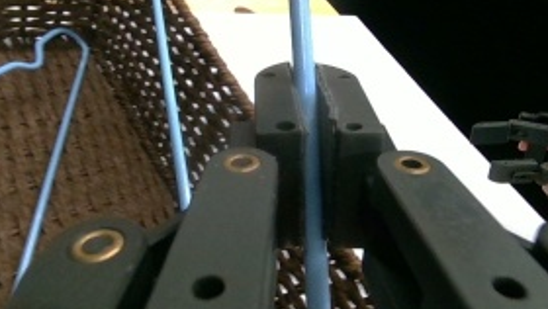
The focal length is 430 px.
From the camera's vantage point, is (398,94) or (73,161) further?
(398,94)

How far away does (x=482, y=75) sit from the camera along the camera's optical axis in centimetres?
130.1

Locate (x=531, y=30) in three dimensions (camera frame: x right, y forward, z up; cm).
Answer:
(73.8, 119.1, 35.7)

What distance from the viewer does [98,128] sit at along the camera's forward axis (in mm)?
325

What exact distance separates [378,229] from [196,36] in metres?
0.214

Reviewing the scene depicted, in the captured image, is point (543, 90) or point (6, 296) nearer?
point (6, 296)

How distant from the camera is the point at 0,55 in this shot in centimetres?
31.7

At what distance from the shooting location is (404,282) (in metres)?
0.075

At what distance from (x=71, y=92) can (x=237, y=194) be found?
30.6 centimetres

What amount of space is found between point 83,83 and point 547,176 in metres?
0.426

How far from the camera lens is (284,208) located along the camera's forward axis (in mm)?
92

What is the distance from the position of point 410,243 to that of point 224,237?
0.028 metres

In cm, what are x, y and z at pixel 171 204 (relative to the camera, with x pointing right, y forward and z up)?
(-7.6, 31.7, -3.7)

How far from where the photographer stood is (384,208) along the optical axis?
2.96 inches

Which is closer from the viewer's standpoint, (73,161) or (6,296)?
(6,296)

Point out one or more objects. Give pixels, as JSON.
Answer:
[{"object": "blue wire hanger", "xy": [300, 53]}]

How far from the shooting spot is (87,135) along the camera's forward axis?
316 millimetres

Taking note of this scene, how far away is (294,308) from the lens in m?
0.250
